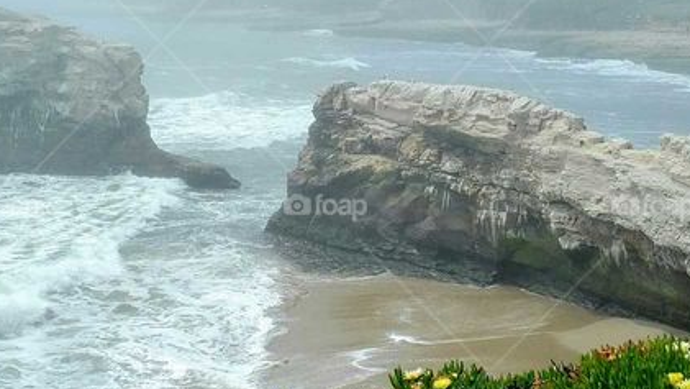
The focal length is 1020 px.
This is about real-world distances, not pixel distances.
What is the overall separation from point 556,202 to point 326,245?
25.2 feet

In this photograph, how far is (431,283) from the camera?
2446 centimetres

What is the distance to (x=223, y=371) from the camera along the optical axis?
17939mm

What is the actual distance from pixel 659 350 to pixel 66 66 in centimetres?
3988

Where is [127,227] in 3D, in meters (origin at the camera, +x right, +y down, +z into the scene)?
(-6.49, 0.97, 30.23)

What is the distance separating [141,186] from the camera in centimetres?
3743

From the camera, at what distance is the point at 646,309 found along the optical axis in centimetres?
2061

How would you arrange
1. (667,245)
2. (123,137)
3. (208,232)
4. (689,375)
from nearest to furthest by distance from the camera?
1. (689,375)
2. (667,245)
3. (208,232)
4. (123,137)

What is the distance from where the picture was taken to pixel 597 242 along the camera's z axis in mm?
21225

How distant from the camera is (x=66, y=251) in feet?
89.3

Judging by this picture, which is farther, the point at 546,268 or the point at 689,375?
the point at 546,268

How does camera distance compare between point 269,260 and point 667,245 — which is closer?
point 667,245

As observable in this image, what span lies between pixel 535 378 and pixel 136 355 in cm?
1458

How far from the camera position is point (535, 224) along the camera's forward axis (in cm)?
2287

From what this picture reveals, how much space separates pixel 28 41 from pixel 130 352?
90.3ft

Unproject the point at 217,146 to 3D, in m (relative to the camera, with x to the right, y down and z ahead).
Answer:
(-5.85, -2.17, 46.47)

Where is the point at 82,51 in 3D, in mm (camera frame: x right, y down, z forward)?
(-11093, -6025, 42621)

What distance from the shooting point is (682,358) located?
500 centimetres

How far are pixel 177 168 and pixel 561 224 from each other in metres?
20.4

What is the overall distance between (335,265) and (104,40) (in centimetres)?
2178

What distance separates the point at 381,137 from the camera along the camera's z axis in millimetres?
27125

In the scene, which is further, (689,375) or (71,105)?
(71,105)

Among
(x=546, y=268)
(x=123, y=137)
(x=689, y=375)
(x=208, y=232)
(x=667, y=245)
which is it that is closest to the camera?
(x=689, y=375)
